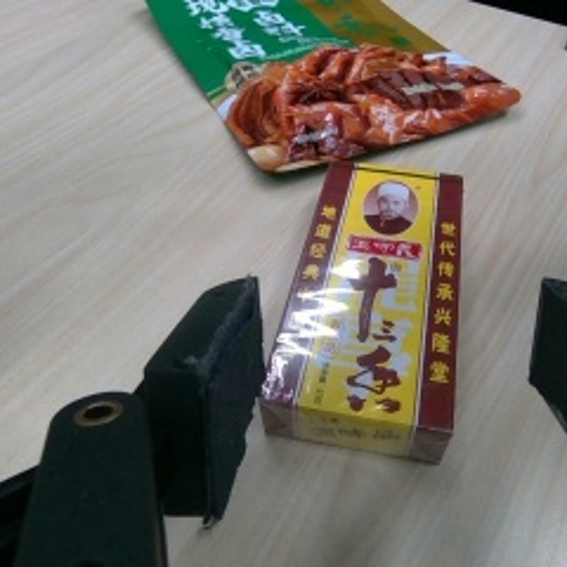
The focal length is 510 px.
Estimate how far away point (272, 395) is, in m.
0.152
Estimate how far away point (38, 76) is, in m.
0.305
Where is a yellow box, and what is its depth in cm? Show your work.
Pixel: (374, 310)
Edge pixels: (289, 296), (455, 320)
Apparent size = sqrt((455 - 289)**2 + (320 - 296)**2) = 168 px
Physical size ~ 5.7 cm
Depth = focal length * physical size / apparent size = 510 * 5.7 / 168 = 17.3 cm
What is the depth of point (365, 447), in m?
0.164
